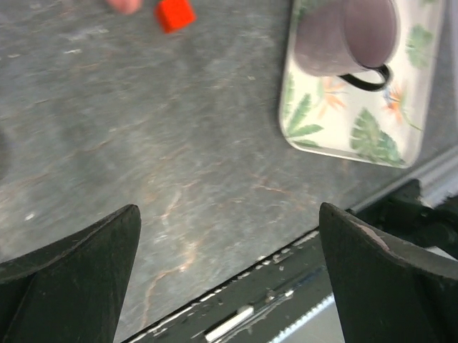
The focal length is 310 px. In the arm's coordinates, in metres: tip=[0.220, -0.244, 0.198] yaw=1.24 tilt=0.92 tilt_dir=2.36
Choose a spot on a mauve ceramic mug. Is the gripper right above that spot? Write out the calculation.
Mauve ceramic mug: pixel (335, 31)
Going straight down, the gripper lands at: (136, 177)
Error right in the image ≈ 0.183 m
Error up in the image ≈ 0.147 m
Image right, in the arm's axes = (cos(yaw), sin(yaw)) = (cos(1.24), sin(1.24)) = (0.325, 0.946)
Image up, in the arm's axes = (-sin(yaw), cos(yaw)) = (-0.946, 0.325)
Move = error right · image right + error up · image up = 0.183 · (0.325, 0.946) + 0.147 · (-0.946, 0.325) = (-0.080, 0.221) m
Goal = tip + move = (0.220, -0.244) + (-0.080, 0.221) = (0.140, -0.023) m
Distance to move = √((-0.080)² + 0.221²) = 0.235 m
Lined up (within 0.02 m)? 0.235 ≥ 0.02, so no
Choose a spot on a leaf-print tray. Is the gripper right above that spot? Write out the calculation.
Leaf-print tray: pixel (344, 121)
Going straight down, the gripper lands at: (136, 177)
Error right in the image ≈ 0.294 m
Error up in the image ≈ 0.065 m
Image right, in the arm's axes = (cos(yaw), sin(yaw)) = (cos(1.24), sin(1.24)) = (0.325, 0.946)
Image up, in the arm's axes = (-sin(yaw), cos(yaw)) = (-0.946, 0.325)
Move = error right · image right + error up · image up = 0.294 · (0.325, 0.946) + 0.065 · (-0.946, 0.325) = (0.034, 0.299) m
Goal = tip + move = (0.220, -0.244) + (0.034, 0.299) = (0.254, 0.055) m
Distance to move = √(0.034² + 0.299²) = 0.301 m
Lined up (within 0.02 m)? 0.301 ≥ 0.02, so no
